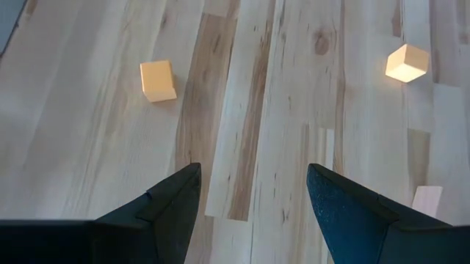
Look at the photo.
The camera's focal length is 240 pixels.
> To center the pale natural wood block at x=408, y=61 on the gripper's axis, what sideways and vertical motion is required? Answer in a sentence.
The offset is 18.7 cm to the right and 4.2 cm up.
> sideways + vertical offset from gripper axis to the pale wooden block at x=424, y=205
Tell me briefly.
Shift 18.8 cm to the right and 10.0 cm down.
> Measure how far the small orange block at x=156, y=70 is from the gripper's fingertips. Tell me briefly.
Approximately 16.9 cm.
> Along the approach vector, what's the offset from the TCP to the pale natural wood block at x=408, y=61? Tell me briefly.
18.7 cm ahead.
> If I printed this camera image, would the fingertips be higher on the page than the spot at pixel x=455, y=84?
No.
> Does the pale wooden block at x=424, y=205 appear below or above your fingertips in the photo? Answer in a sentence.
The pale wooden block at x=424, y=205 appears below the fingertips in the photo.
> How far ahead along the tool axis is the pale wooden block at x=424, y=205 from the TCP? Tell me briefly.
About 11.2 cm.
